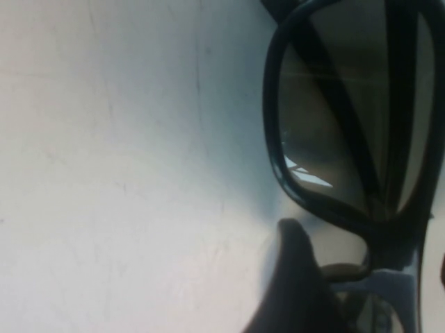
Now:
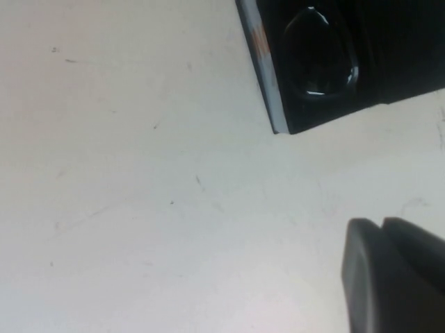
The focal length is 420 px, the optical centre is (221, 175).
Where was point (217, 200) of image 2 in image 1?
out of view
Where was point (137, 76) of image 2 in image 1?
out of view
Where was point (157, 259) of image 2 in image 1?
out of view
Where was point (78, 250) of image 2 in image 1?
out of view
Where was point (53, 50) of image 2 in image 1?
out of view
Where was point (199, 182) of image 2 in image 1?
out of view
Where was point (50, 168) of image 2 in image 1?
out of view
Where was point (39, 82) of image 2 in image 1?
out of view
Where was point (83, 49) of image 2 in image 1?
out of view
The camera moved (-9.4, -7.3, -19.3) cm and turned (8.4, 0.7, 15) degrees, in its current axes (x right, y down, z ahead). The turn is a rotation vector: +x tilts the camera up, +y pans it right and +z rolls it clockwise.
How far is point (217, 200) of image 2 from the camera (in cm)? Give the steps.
Same point in image 1: out of view, so can't triangulate
Depth by eye ~ 30.7 cm
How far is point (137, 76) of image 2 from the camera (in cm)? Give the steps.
Same point in image 1: out of view, so can't triangulate
Depth by eye ~ 28.9 cm
